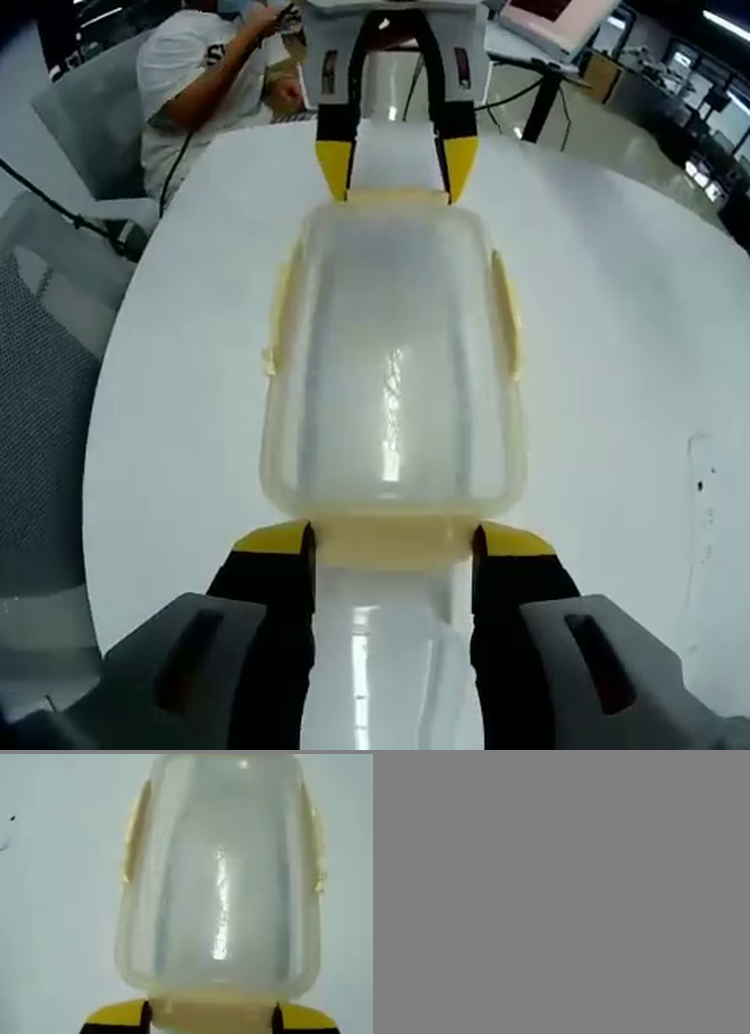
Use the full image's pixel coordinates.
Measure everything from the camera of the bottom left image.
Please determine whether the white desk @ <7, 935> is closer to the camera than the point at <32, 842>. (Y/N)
Y.
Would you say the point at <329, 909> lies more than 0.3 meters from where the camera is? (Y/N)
N.
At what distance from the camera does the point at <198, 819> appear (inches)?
Approx. 8.2 inches.
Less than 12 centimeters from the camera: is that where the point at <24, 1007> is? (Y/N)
N.
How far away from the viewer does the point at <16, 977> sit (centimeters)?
Approx. 23.9 centimeters.
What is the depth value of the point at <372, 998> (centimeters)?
Approx. 17.1 centimeters.
